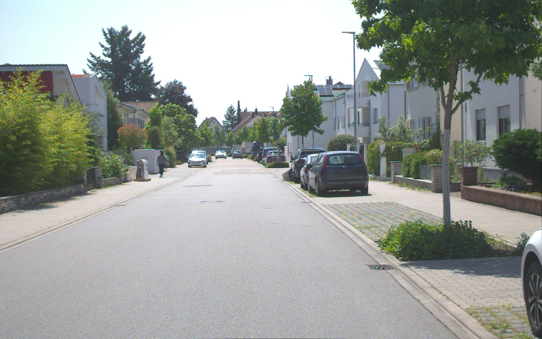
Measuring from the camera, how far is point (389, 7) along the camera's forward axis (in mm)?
14857

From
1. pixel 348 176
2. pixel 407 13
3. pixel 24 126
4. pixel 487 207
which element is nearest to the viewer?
pixel 407 13

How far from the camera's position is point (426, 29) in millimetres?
12952

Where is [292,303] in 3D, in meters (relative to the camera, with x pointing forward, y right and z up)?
(9.52, 0.23, -1.35)

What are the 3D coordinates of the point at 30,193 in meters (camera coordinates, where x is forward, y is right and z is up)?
(27.16, -6.70, -0.76)

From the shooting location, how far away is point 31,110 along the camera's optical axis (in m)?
27.9

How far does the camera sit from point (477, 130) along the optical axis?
40.7 metres

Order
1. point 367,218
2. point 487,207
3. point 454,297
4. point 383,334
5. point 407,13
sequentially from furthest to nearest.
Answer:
1. point 487,207
2. point 367,218
3. point 407,13
4. point 454,297
5. point 383,334

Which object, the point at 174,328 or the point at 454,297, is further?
the point at 454,297

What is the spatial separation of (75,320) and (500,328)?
12.2 feet

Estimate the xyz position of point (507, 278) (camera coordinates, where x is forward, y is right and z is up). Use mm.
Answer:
(10796, 2655, -1249)

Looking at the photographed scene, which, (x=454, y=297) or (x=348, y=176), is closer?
(x=454, y=297)

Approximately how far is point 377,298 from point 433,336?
2.00 meters

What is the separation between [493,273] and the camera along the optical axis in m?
11.4

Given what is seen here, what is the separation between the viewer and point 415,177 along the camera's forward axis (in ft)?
125

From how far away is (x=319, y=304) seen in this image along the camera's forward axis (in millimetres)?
9459

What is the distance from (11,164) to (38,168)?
85 centimetres

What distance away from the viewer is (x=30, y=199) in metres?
27.3

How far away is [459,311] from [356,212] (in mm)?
13561

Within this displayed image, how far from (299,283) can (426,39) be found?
13.3ft

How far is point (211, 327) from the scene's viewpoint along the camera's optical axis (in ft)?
27.0

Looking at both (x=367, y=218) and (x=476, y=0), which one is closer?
(x=476, y=0)

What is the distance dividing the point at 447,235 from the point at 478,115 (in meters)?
27.6
